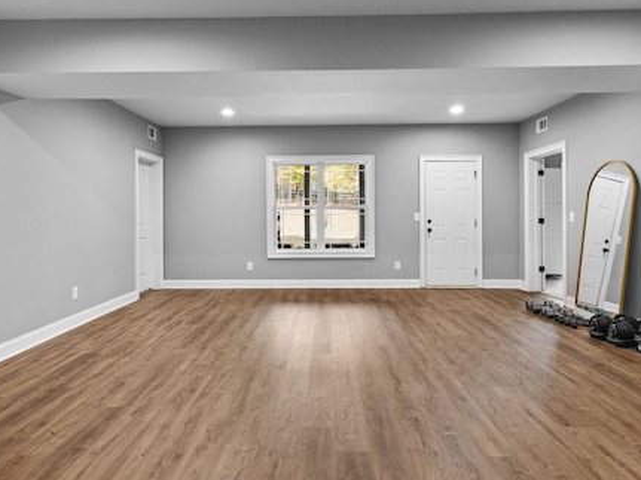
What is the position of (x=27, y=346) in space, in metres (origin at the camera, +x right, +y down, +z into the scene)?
(-2.60, 0.94, 3.64)

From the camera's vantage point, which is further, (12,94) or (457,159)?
(457,159)

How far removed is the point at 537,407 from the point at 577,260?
10.3 feet

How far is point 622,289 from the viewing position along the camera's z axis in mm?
4111

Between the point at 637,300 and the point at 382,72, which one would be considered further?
the point at 637,300

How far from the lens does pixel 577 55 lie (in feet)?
9.68

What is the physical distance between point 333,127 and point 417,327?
3.50 metres

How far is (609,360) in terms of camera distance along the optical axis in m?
3.37

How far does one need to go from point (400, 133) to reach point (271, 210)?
241 cm

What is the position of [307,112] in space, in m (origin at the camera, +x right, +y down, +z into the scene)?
(-0.18, -1.75, 5.44)

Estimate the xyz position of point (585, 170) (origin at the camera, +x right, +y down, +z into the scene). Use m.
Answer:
(3.12, -0.84, 4.81)

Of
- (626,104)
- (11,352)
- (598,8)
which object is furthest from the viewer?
(626,104)

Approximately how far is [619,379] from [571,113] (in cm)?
341

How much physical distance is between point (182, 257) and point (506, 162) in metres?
5.38

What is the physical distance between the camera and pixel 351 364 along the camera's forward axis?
3.29 m

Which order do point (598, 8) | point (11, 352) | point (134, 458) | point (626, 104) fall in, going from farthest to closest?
point (626, 104), point (11, 352), point (598, 8), point (134, 458)

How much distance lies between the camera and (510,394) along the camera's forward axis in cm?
275

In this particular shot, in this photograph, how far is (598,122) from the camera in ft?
14.9

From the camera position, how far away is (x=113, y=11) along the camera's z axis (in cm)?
284

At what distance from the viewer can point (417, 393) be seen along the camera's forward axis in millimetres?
2777

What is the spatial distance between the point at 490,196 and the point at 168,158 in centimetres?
515

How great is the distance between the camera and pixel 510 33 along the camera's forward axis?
2.96 meters

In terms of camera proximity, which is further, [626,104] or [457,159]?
[457,159]
